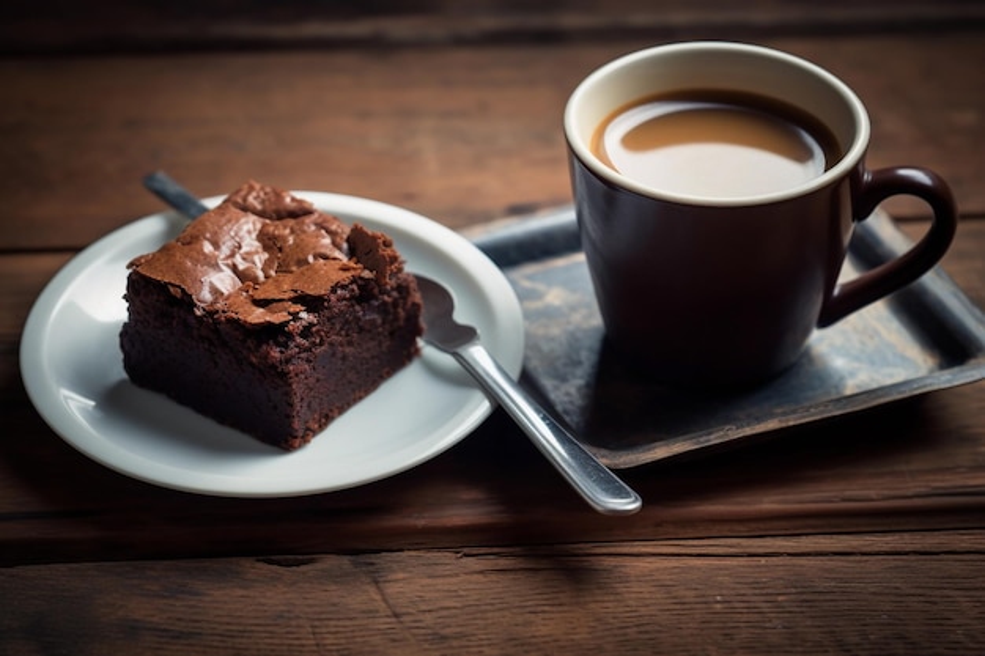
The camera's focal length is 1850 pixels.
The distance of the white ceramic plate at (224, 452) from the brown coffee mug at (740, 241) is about 16.1 centimeters.
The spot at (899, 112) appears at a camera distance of 72.7 centimeters.
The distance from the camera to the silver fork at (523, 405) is 53.4 centimeters.
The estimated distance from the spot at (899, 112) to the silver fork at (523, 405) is 26.7 centimeters.
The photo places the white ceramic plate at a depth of 54.1 centimeters.
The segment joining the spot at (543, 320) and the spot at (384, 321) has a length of 6.2 centimeters.
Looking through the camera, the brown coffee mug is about 52.5 centimeters away.
